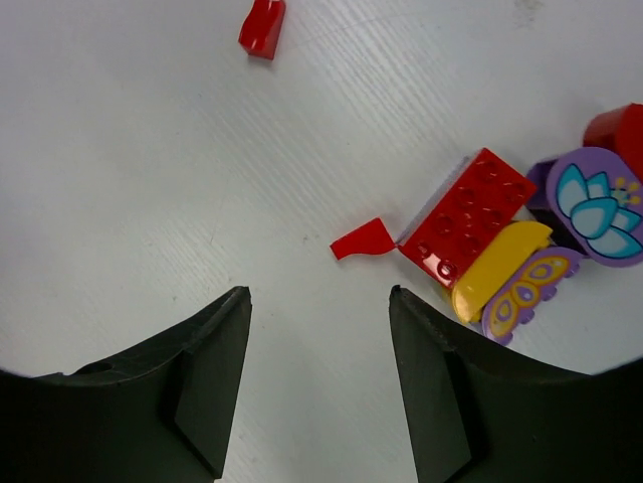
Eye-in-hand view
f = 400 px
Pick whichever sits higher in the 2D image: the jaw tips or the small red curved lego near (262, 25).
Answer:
the small red curved lego near (262, 25)
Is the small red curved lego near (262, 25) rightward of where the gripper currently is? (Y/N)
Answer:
N
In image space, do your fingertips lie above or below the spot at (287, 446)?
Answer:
above
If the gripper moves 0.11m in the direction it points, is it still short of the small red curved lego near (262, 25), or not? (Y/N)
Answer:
Y
